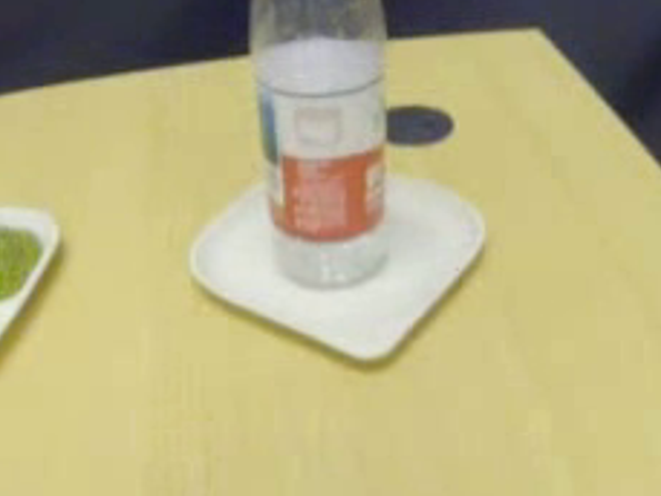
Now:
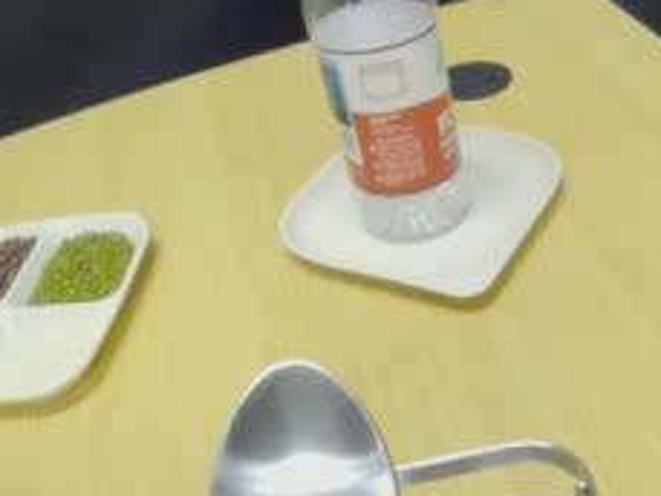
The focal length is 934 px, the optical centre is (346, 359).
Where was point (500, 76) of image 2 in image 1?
[440, 125]
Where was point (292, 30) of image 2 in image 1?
[239, 49]
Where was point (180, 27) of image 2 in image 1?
[129, 22]
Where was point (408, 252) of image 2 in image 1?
[315, 300]
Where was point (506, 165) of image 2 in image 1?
[429, 222]
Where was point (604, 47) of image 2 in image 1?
[550, 109]
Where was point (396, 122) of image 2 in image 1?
[325, 169]
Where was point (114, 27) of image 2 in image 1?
[65, 12]
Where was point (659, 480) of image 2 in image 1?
out of view
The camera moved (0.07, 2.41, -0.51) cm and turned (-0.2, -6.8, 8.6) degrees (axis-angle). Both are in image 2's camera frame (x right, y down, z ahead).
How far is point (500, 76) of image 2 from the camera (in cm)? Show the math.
In image 1: (440, 125)
Lens distortion: too large to triangulate
Depth by eye ≈ 62.1 cm
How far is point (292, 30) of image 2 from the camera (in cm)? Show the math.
In image 1: (239, 49)
Lens distortion: too large to triangulate
Depth by eye ≈ 83.1 cm
